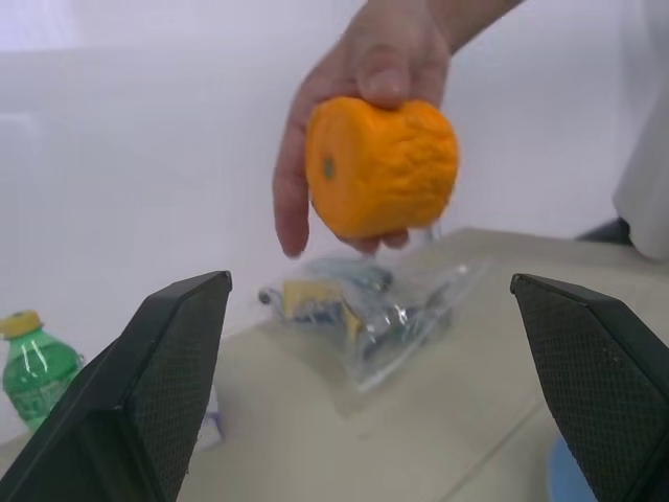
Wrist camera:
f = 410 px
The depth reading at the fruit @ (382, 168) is 14 cm.
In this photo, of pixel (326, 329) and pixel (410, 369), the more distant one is pixel (326, 329).
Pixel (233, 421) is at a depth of 42 cm.
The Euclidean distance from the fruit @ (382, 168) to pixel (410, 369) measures 35 cm.
